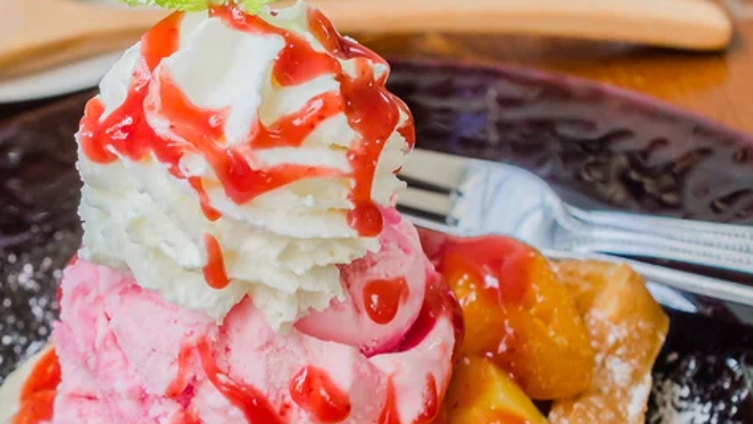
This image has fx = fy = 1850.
Input: depth of the pink strawberry ice cream scoop at pixel (254, 370)
Reply in plain English.
Output: Estimated at 310 millimetres.
